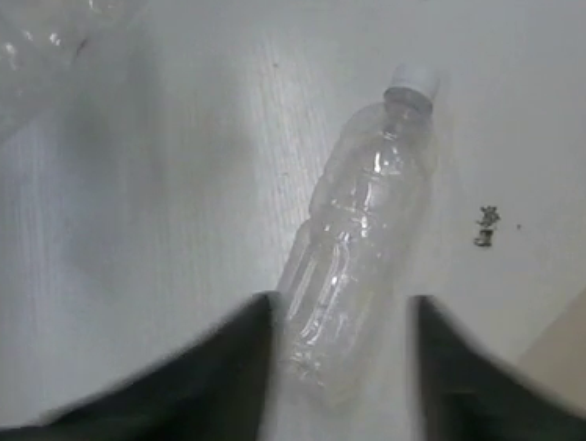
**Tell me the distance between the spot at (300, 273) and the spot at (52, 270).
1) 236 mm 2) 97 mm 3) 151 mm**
3

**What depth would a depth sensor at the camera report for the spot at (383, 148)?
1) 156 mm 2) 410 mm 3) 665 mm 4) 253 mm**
2

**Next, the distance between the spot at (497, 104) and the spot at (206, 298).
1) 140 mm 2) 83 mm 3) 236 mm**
3

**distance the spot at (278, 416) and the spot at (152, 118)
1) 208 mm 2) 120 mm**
1

